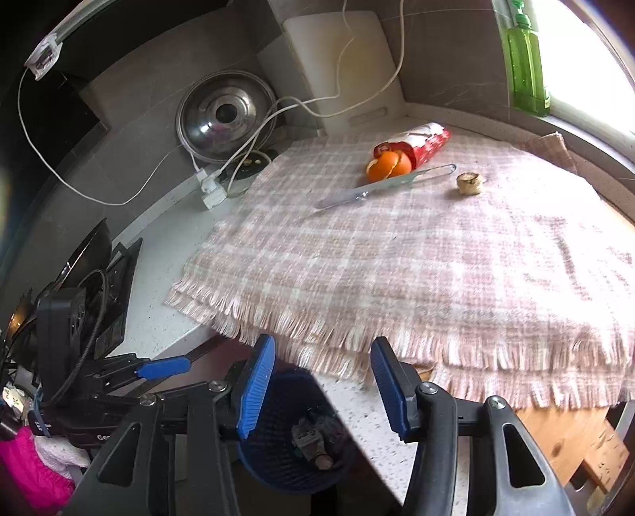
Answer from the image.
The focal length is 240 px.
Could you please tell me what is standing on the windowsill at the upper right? A green pump bottle
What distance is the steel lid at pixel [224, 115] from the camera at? The steel lid at pixel [224, 115] appears at a camera distance of 21.4 inches.
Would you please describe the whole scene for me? A checkered, fringed cloth covers much of a kitchen counter, with a knife, something orange, a red-and-white package and a small pale item on it. Behind it are a round metal lid, a white board and some white cables against grey tiles, with a bright window to the right. Black gripper jaws with blue pads reach in from the bottom, above a dark bin holding some rubbish.
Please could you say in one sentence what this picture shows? The picture shows a kitchen counter with a few items on a checkered cloth, seen from above black grippers with blue pads.
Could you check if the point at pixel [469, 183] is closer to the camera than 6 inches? nope
